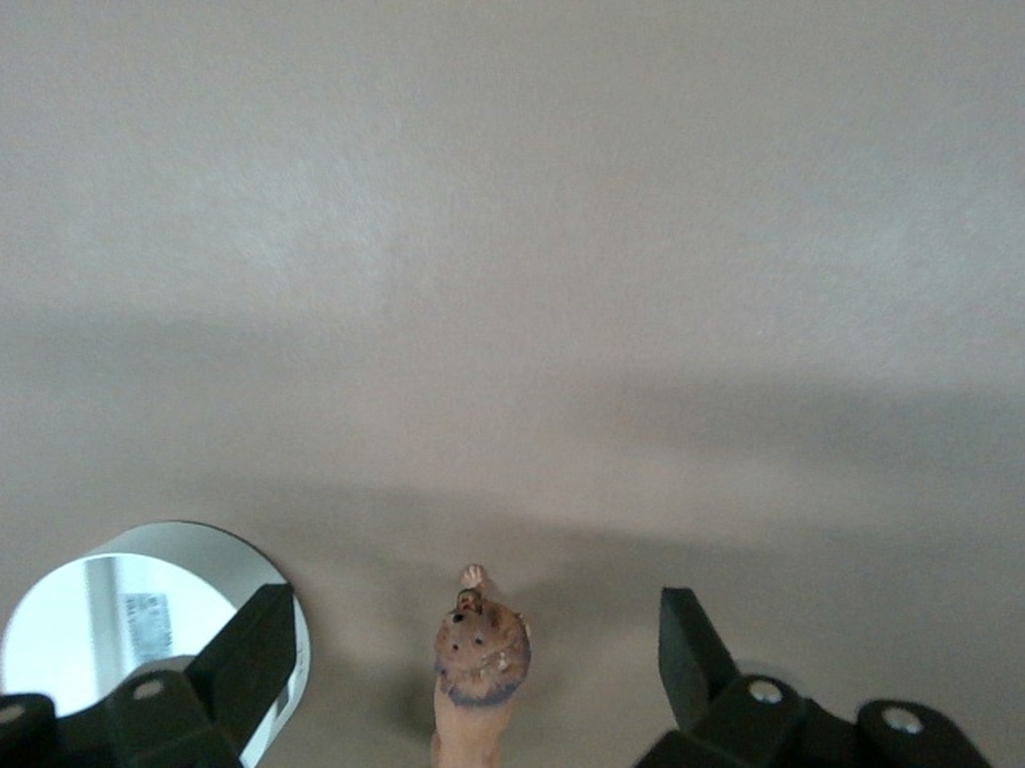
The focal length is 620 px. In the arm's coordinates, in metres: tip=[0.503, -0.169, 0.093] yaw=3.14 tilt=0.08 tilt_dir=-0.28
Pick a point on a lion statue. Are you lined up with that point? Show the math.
Lion statue: at (478, 660)
Spot straight below the gripper: (511, 521)
Error right in the image ≈ -0.005 m
Error up in the image ≈ -0.026 m
Image right, in the arm's axes = (cos(yaw), sin(yaw)) = (cos(3.14), sin(3.14)) = (-1.000, 0.002)
Image up, in the arm's axes = (-sin(yaw), cos(yaw)) = (-0.002, -1.000)
Move = error right × image right + error up × image up = -0.005 × (-1.000, 0.002) + (-0.026) × (-0.002, -1.000) = (0.005, 0.026) m
New position = tip + move = (0.503, -0.169) + (0.005, 0.026) = (0.508, -0.143) m
Length of the move = √(0.005² + 0.026²) = 0.026 m
Lined up (within 0.02 m)? 0.026 ≥ 0.02, so no
